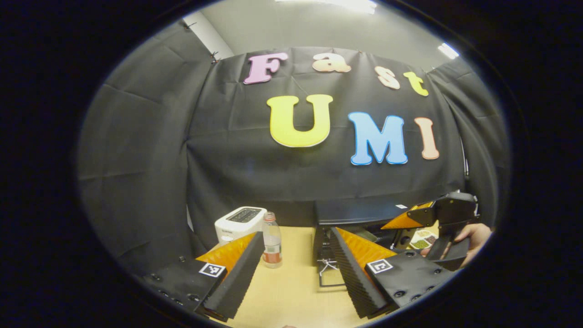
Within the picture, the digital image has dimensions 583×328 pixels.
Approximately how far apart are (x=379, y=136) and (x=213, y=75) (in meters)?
1.246

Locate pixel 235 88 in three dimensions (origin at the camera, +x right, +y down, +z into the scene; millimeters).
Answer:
(-369, -581, 771)

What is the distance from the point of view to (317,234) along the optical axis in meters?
0.371

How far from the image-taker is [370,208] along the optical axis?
17.23 inches

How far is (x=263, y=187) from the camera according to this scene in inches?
28.27

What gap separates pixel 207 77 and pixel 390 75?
1.392 m

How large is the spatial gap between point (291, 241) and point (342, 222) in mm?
318

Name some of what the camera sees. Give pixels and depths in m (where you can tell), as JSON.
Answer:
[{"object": "oven", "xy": [360, 212], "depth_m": 0.415}, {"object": "white toaster", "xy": [239, 221], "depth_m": 0.410}, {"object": "small bottle", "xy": [272, 241], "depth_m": 0.360}, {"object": "lowered door", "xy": [330, 278]}]

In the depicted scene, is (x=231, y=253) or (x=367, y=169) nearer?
(x=231, y=253)

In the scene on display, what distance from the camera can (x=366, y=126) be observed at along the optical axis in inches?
27.12

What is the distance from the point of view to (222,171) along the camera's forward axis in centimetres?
73.3

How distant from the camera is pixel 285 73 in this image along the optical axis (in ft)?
2.501

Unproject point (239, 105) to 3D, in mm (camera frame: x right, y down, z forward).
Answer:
(-310, -414, 752)

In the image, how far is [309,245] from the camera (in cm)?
51.9

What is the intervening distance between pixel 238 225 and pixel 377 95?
103.5 cm

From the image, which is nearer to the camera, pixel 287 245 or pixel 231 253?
pixel 231 253

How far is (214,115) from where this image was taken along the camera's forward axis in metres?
0.747

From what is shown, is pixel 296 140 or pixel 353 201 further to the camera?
pixel 296 140
